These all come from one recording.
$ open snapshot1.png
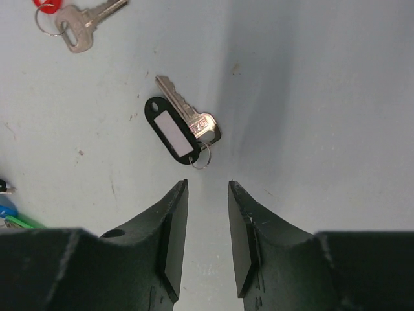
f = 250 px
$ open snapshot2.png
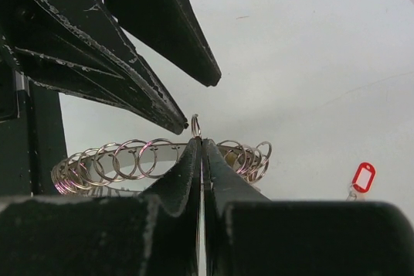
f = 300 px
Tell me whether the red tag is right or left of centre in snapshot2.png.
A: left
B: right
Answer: B
